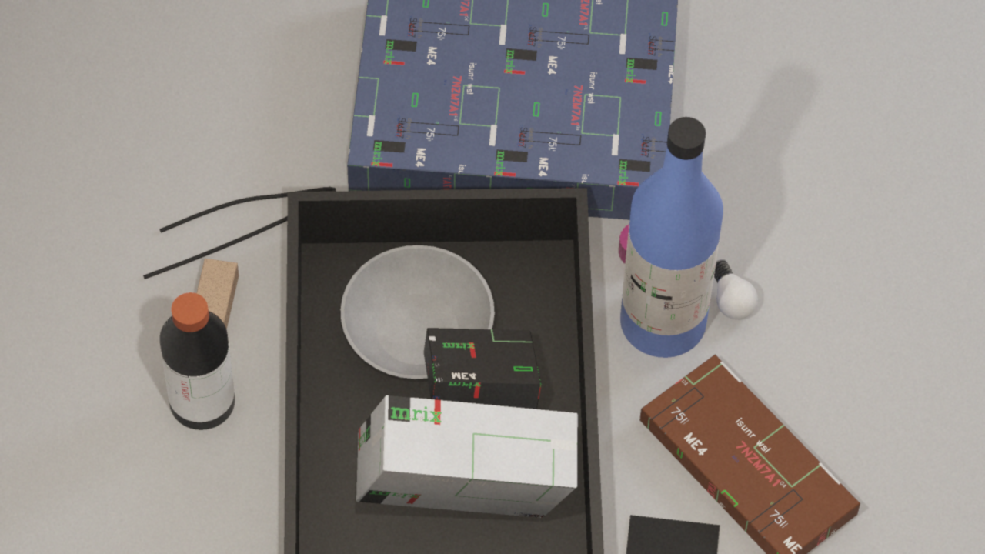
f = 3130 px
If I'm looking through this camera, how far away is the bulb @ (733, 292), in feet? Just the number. 8.9
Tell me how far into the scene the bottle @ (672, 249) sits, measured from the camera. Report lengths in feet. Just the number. 8.4
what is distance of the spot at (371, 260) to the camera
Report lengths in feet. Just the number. 8.9
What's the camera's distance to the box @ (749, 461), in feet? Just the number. 8.7
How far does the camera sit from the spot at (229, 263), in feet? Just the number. 9.0
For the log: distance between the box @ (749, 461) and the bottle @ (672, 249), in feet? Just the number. 0.7
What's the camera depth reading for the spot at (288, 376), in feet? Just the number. 8.6
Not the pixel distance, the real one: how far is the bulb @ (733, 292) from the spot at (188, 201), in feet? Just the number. 1.6
